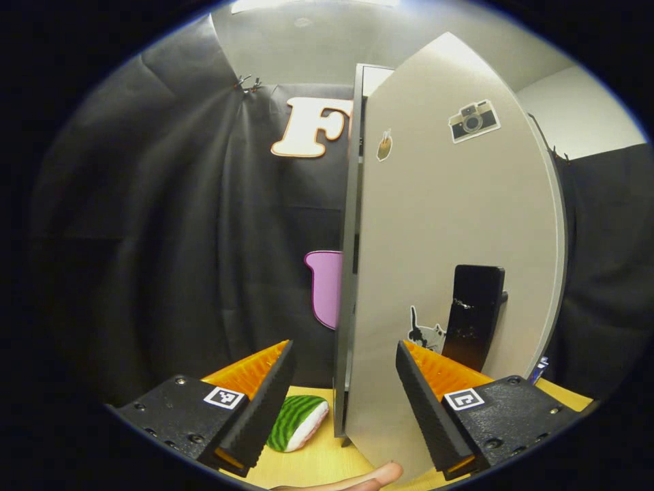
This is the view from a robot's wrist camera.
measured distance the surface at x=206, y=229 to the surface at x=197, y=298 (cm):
21.5
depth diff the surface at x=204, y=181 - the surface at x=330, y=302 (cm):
-11.8
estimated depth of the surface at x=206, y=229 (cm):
54.9
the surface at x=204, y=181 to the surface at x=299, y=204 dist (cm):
30.4
